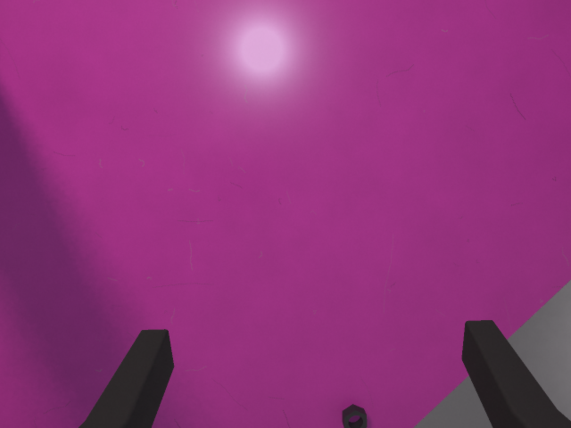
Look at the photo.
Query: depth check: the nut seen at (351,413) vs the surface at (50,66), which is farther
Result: The nut seen at (351,413).
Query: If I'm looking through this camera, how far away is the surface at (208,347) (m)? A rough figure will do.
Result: 0.41 m.
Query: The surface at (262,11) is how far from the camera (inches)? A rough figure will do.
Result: 14 in.
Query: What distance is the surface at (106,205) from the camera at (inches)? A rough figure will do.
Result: 15 in.
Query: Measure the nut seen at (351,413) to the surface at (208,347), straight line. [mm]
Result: 132 mm.
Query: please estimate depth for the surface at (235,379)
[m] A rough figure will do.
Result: 0.41 m.
